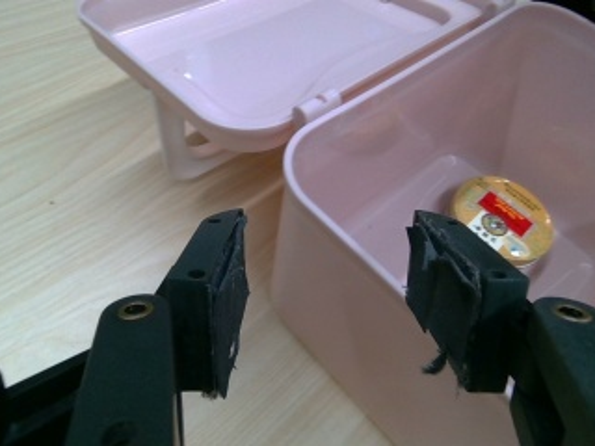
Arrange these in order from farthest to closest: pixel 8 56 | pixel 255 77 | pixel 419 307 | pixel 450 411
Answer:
pixel 8 56 > pixel 255 77 > pixel 450 411 > pixel 419 307

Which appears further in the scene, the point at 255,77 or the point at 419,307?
the point at 255,77

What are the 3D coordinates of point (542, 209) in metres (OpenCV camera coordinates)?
(0.172, -0.010, 0.283)

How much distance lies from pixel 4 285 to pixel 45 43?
0.23 m

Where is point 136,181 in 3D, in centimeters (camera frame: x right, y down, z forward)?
(-11.3, -2.9, 28.3)

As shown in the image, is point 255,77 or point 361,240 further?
point 361,240

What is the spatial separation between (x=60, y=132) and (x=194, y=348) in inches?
11.21

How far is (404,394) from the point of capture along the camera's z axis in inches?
6.54

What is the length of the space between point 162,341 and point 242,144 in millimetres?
121

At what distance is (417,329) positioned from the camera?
0.407 ft

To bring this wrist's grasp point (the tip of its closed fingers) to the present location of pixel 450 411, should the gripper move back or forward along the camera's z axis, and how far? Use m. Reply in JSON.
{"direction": "forward", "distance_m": 0.031}

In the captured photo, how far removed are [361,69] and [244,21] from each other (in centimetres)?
10.4

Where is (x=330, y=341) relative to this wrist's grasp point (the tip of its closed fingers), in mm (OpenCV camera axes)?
(7, 50, 84)

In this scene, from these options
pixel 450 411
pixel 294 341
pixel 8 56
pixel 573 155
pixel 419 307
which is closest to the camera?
pixel 419 307

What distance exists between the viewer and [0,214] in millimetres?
256

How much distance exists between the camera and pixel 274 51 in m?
0.23

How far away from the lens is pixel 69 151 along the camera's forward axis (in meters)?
0.29

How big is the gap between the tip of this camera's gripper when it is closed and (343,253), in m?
0.02

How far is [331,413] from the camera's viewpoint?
8.65 inches

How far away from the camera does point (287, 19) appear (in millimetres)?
257

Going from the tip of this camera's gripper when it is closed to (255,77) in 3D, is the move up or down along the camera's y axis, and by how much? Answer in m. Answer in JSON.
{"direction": "up", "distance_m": 0.086}

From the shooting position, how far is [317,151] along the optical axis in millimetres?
170

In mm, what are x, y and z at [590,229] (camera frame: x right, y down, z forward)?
(206, 5, 283)

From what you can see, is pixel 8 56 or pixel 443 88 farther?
pixel 8 56

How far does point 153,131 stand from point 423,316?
27.2cm

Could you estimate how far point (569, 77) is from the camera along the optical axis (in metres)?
0.24

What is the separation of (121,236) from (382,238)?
17.3 cm
